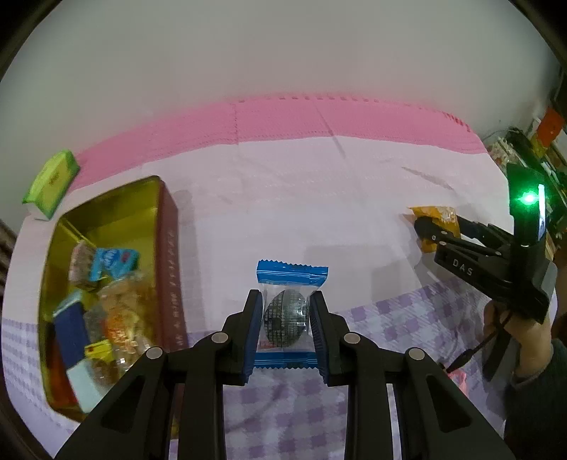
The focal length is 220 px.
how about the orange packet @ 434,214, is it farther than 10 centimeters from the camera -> yes
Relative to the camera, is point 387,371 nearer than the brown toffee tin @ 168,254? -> yes
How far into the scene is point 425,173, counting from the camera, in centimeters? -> 25.4 centimeters
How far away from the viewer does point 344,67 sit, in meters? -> 0.305 meters
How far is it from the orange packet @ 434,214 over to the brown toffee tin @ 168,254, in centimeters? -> 25.5 centimeters
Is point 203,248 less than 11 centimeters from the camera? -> no
